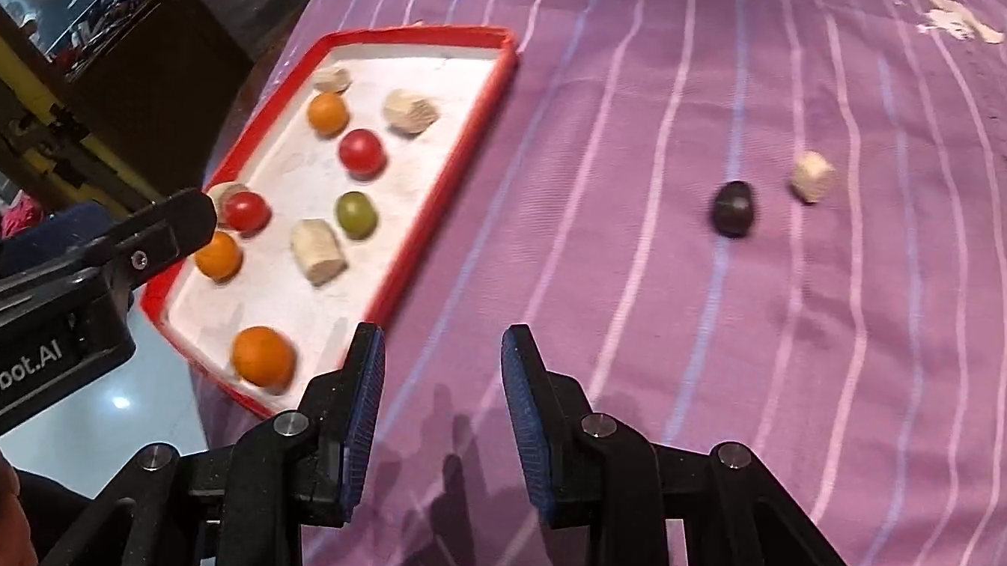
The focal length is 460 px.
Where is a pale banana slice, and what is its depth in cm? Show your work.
Position in the image: (314, 242)
Edges: (301, 220), (330, 278)
Apparent span = √((330 − 301)² + (278 − 220)²) = 65 px
Actual span ≈ 4.1 cm
Distance = focal length × actual span ÷ apparent span = 460 × 4.1 ÷ 65 = 29.0 cm
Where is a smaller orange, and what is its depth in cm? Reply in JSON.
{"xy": [218, 260], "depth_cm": 30.0}
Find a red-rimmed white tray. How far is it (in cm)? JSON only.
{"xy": [460, 67], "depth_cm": 35.2}
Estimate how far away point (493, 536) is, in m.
0.169
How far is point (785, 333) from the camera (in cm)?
16.6
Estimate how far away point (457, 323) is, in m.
0.235
